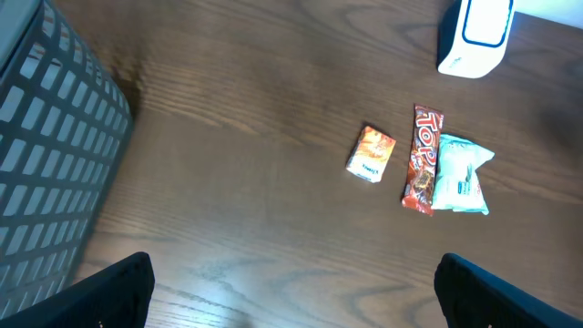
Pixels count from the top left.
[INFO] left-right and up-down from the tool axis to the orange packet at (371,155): 12 centimeters to the right and 12 centimeters down
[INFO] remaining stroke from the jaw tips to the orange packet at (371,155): 35 centimeters
